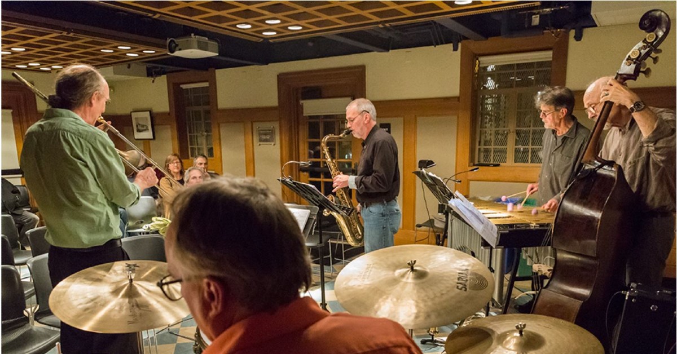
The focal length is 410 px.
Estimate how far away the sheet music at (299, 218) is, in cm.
286.5
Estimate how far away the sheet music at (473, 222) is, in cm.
216.8
